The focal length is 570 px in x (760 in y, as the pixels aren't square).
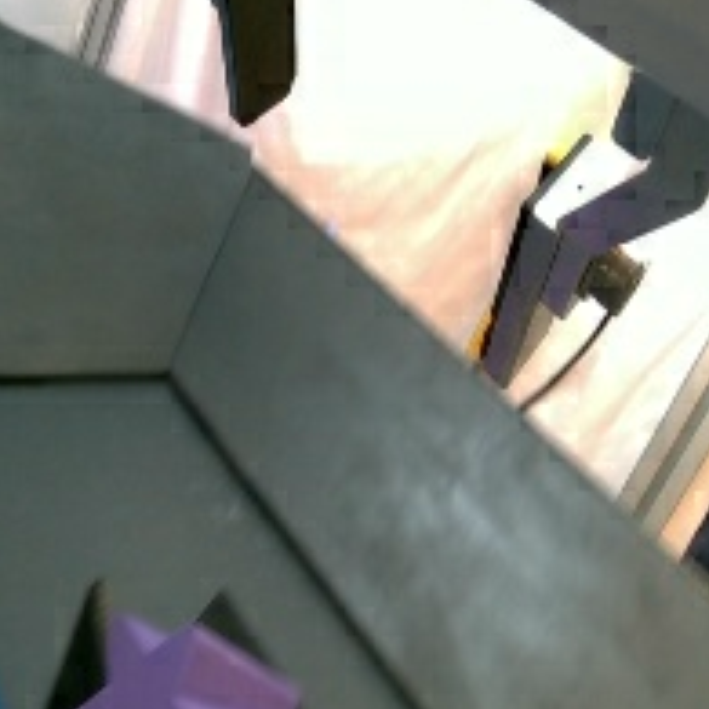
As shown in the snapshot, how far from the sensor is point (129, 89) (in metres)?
0.508

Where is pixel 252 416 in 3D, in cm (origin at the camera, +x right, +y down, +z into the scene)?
(-9.0, 4.1, 50.4)

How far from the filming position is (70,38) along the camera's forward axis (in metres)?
0.916

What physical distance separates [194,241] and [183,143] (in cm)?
7.5

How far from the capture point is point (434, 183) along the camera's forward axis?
0.610 m

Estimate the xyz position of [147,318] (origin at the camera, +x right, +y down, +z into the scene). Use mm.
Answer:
(-188, -25, 508)

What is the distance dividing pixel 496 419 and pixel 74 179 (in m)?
0.387

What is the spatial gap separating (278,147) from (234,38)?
22.91 inches

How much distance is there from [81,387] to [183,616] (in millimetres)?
182

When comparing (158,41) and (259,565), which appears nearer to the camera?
(259,565)

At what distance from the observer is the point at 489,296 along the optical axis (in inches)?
23.89

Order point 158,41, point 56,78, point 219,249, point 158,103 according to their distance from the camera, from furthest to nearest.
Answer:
point 158,41 > point 219,249 > point 158,103 > point 56,78

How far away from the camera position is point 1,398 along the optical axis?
39.1cm

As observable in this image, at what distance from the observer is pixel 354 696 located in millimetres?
388

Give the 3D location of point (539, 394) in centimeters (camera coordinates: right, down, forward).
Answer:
(18.9, 3.0, 59.1)

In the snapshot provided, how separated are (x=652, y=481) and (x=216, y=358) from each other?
1.312 feet

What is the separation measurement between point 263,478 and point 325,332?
0.407 ft

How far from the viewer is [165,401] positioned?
50.7 centimetres

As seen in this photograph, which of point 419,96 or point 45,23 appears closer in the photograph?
point 419,96

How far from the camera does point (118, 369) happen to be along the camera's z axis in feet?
1.572

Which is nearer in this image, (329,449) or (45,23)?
(329,449)

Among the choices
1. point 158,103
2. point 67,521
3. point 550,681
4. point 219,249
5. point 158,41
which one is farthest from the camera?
point 158,41

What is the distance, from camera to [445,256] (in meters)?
0.616
